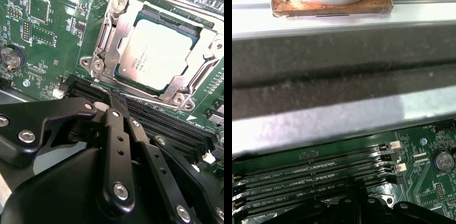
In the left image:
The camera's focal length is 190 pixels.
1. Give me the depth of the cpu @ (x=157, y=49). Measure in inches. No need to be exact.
About 5 in from the camera.
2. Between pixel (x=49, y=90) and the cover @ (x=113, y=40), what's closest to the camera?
The cover @ (x=113, y=40) is the nearer one.
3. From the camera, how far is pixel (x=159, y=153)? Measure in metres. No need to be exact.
Around 0.10 m.
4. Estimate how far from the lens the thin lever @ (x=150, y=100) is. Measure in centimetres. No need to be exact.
I'd say 16 cm.
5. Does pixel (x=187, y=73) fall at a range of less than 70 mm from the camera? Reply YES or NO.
NO
